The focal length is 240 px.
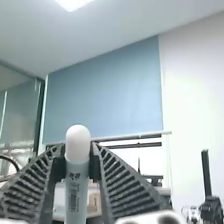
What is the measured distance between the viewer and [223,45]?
2.071m

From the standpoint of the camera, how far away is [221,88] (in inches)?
79.53

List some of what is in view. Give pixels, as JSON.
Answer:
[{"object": "pen", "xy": [76, 168]}]

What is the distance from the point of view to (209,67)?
2.117 metres

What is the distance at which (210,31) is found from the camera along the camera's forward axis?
2.160 metres

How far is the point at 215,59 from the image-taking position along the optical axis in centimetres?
209.7
